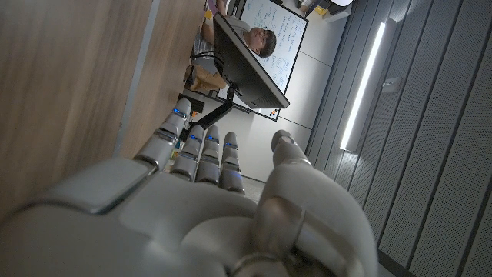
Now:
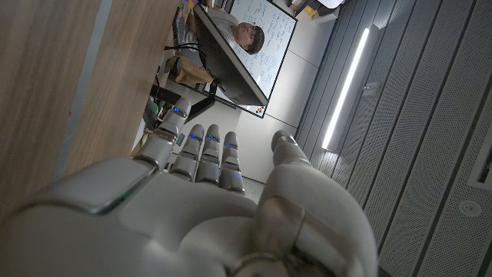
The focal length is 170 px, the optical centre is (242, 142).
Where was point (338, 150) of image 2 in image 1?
[358, 150]
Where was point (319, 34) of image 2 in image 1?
[331, 33]
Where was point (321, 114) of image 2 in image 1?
[337, 114]
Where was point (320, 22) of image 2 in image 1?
[331, 21]
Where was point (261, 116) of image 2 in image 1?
[275, 119]
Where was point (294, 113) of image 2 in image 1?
[308, 114]
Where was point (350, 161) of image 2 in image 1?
[371, 162]
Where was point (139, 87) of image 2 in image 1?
[169, 97]
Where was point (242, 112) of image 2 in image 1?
[255, 116]
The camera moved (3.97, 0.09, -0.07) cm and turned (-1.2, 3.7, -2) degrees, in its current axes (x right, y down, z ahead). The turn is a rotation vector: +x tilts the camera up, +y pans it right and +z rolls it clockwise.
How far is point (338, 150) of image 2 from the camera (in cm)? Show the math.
Same point in image 1: (358, 150)
Lens distortion: small
Without the rotation = (358, 150) rotated by (1.2, -3.7, 2) degrees = (342, 150)
Parallax in x = 342 - 338 = 4 px, too small to triangulate
Depth by eye ≈ 174.6 cm
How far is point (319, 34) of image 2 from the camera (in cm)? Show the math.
Same point in image 1: (331, 33)
Lens distortion: small, but non-square pixels can throw off triangulation
Depth by eye ≈ 237.9 cm
